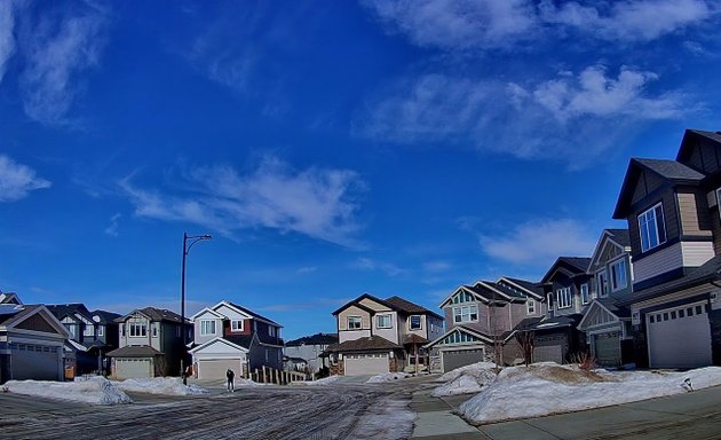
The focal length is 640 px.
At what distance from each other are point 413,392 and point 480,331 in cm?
3013

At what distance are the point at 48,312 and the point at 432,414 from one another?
112 feet

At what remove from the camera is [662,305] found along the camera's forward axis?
83.0 ft

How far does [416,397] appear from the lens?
3159 centimetres

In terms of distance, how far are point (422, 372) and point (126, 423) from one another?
169ft

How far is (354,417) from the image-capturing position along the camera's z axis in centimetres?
2100

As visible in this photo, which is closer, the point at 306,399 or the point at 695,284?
the point at 695,284

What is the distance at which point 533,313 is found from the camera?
6869cm

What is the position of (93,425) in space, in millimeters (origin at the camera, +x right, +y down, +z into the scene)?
(-8434, 6484, 20328)

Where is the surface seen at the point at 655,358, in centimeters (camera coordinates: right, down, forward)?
(1194, 559, 2609)

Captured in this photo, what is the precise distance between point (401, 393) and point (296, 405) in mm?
8849

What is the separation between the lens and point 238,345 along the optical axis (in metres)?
67.4

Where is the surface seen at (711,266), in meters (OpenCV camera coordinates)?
(11.80, 1.56, 21.67)

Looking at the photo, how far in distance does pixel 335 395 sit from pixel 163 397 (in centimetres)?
1205

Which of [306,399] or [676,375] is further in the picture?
[306,399]

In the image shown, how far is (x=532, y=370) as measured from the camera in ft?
73.0

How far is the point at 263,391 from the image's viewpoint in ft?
149

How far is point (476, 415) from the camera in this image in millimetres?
16406

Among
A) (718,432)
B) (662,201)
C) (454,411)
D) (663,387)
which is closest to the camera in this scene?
(718,432)

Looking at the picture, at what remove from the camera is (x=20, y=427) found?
64.4 ft

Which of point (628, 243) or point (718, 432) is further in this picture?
point (628, 243)

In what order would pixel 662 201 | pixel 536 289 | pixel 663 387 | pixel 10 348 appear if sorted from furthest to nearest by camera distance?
pixel 536 289 > pixel 10 348 > pixel 662 201 > pixel 663 387

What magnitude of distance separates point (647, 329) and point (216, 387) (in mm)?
37276
